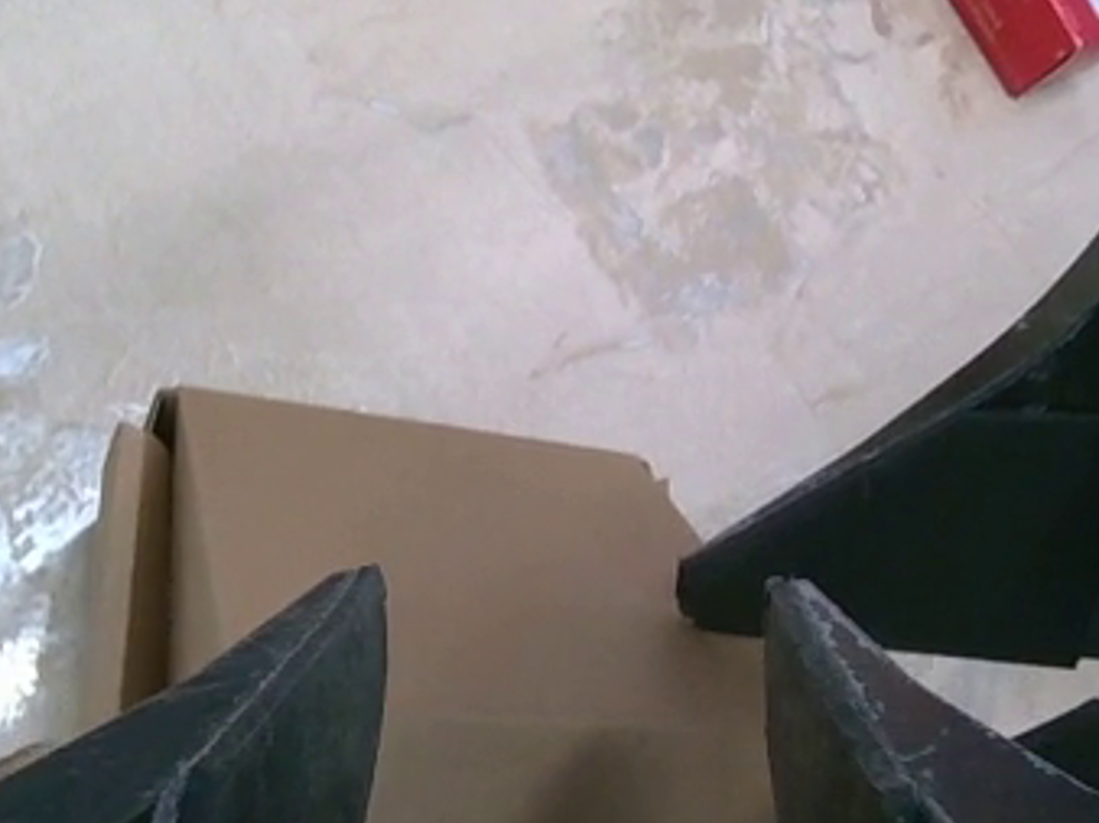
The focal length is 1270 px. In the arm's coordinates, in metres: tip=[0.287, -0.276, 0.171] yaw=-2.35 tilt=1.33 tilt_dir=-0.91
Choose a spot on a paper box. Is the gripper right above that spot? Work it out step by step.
Paper box: pixel (573, 740)
Going straight down, the gripper lands at: (444, 683)
Error right in the image ~ 0.019 m
Error up in the image ~ -0.006 m
Image right, in the arm's axes = (cos(yaw), sin(yaw)) = (cos(-2.35), sin(-2.35)) = (-0.703, -0.711)
Image up, in the arm's axes = (-sin(yaw), cos(yaw)) = (0.711, -0.703)
Move = error right * image right + error up * image up = 0.019 * (-0.703, -0.711) + (-0.006) * (0.711, -0.703) = (-0.018, -0.009) m
Target = tip + move = (0.287, -0.276) + (-0.018, -0.009) = (0.269, -0.285) m
Length of the move = sqrt((-0.018)**2 + (-0.009)**2) = 0.02012 m
Lined up (within 0.02 m)? 0.02012 >= 0.02, so no
